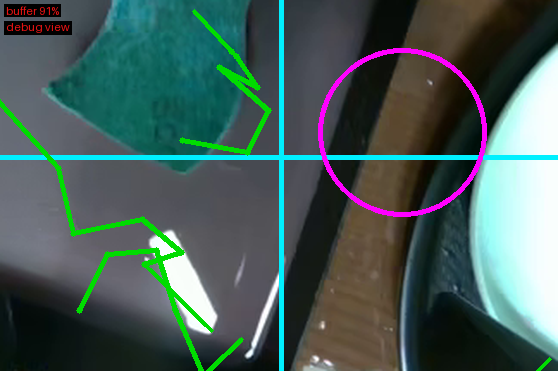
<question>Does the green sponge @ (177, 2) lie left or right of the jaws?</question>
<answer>left</answer>
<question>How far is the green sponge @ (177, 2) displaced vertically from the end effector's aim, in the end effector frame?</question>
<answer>2.1 centimetres up</answer>
